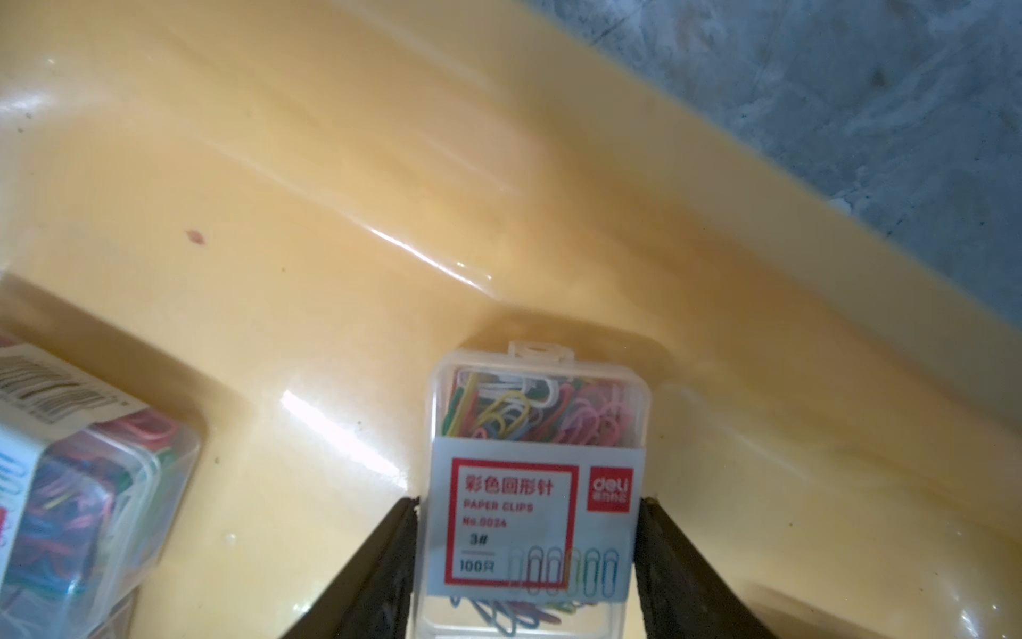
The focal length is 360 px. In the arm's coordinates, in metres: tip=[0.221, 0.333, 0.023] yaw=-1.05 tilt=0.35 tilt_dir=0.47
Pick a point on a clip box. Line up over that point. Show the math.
Clip box: pixel (538, 422)
Going straight down, the gripper lands at: (521, 521)
Error right in the picture: about 0.004 m
Error up in the picture: about 0.029 m
Picture right, in the arm's axes = (cos(yaw), sin(yaw)) = (cos(-1.05), sin(-1.05)) = (0.498, -0.867)
Picture up, in the arm's axes = (-sin(yaw), cos(yaw)) = (0.867, 0.498)
Move = error right * picture right + error up * picture up = 0.004 * (0.498, -0.867) + 0.029 * (0.867, 0.498) = (0.027, 0.011) m
Goal = tip + move = (0.221, 0.333) + (0.027, 0.011) = (0.248, 0.344) m
Distance to move = sqrt(0.027^2 + 0.011^2) = 0.029 m
Lined up before the move (within 0.02 m)? 0.029 >= 0.02, so no
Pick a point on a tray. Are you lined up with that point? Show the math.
Tray: pixel (331, 222)
Going straight down, the gripper lands at: (521, 521)
Error right in the picture: about -0.051 m
Error up in the picture: about 0.073 m
Picture right, in the arm's axes = (cos(yaw), sin(yaw)) = (cos(-1.05), sin(-1.05)) = (0.498, -0.867)
Picture up, in the arm's axes = (-sin(yaw), cos(yaw)) = (0.867, 0.498)
Move = error right * picture right + error up * picture up = -0.051 * (0.498, -0.867) + 0.073 * (0.867, 0.498) = (0.038, 0.081) m
Goal = tip + move = (0.221, 0.333) + (0.038, 0.081) = (0.259, 0.414) m
Distance to move = sqrt(0.038^2 + 0.081^2) = 0.089 m
Lined up (within 0.02 m)? 0.089 >= 0.02, so no
